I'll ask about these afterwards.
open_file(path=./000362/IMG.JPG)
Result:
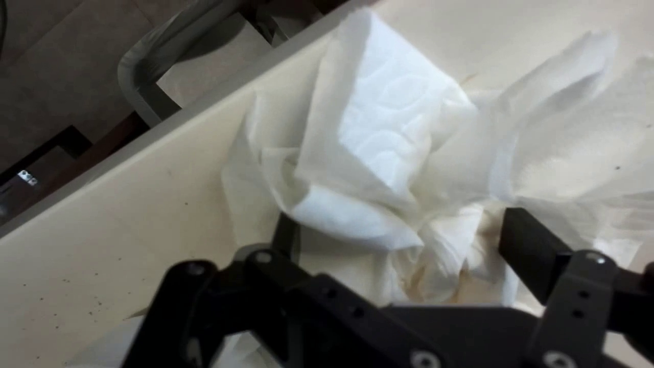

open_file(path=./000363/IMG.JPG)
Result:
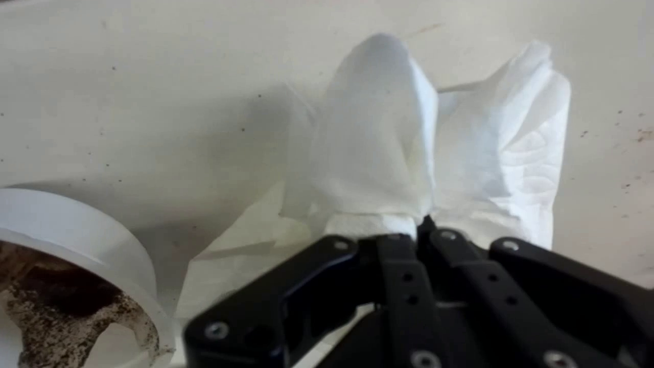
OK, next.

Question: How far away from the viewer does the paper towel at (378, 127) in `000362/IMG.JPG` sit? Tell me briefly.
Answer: It's 14.7 centimetres away.

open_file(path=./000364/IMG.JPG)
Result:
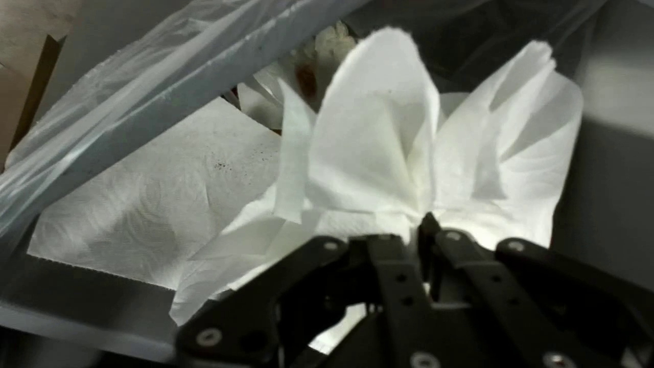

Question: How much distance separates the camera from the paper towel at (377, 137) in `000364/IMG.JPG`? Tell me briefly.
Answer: Somewhere near 14.1 centimetres.

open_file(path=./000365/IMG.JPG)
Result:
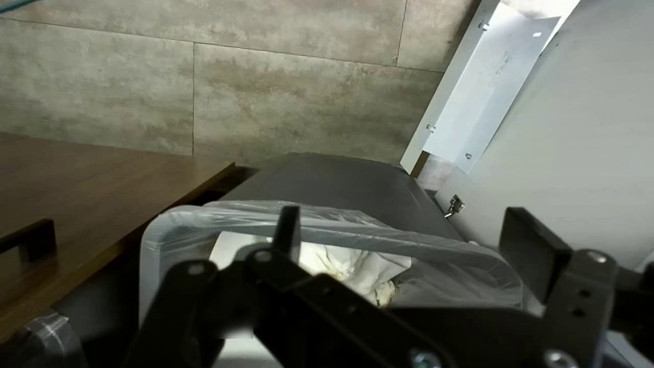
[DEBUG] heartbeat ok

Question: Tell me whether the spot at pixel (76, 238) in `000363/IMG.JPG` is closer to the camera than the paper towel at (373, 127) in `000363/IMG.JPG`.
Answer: no

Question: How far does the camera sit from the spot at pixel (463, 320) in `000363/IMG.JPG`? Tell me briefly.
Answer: Maybe 9.1 centimetres.

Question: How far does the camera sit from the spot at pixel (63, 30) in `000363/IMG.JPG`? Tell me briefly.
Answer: I'd say 15.9 centimetres.

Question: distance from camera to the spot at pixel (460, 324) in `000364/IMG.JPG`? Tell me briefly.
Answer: Looks like 8.9 centimetres.

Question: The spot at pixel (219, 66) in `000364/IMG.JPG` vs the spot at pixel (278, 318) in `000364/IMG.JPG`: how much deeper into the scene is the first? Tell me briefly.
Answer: by 5.2 centimetres

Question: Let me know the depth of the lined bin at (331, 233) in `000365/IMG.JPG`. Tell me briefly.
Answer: Around 35.0 centimetres.

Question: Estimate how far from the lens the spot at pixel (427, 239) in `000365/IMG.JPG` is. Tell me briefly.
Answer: That's 35.5 centimetres.

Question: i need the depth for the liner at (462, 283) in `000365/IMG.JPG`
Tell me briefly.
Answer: Roughly 40.9 centimetres from the viewpoint.

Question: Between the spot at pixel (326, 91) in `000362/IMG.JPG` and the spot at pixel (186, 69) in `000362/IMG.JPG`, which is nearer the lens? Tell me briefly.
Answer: The spot at pixel (326, 91) in `000362/IMG.JPG` is closer.

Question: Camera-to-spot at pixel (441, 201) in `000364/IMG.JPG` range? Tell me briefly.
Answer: That's 14.7 centimetres.

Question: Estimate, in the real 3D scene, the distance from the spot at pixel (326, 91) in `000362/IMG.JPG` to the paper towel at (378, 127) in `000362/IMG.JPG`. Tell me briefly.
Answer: About 2.5 centimetres.

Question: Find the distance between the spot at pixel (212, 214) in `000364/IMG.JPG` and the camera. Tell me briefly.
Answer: Its depth is about 32.9 centimetres.

